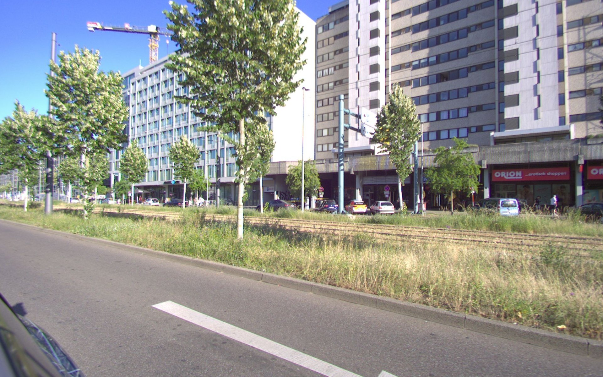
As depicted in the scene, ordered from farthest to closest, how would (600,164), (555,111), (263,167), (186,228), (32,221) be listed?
(555,111) → (600,164) → (263,167) → (32,221) → (186,228)

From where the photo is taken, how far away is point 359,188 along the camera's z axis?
41.1m

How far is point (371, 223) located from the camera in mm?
15903

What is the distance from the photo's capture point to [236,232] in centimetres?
769

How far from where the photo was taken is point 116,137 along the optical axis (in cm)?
1418

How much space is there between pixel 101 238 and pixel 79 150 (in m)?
6.29

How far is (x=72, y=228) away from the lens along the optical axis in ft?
34.4

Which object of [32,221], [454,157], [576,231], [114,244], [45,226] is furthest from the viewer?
[454,157]

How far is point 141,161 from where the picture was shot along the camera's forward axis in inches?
1396

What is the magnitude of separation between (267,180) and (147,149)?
40.1 m

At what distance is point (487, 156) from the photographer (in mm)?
30865

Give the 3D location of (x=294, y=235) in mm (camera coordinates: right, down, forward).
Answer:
(-84, 1492, 10082)

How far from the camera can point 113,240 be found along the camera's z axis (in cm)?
901

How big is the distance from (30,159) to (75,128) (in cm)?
919

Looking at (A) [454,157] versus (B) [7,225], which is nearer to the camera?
(B) [7,225]

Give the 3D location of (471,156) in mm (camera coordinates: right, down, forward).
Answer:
(14919, -2550, 26730)

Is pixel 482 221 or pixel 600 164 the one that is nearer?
pixel 482 221

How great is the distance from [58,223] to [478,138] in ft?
152

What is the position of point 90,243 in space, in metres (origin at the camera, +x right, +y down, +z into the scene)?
(-6.09, 1.60, 9.28)

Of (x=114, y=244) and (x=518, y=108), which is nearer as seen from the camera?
(x=114, y=244)

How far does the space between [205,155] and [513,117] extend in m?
49.4

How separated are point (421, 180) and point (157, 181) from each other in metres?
57.5

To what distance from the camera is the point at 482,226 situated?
1340 centimetres
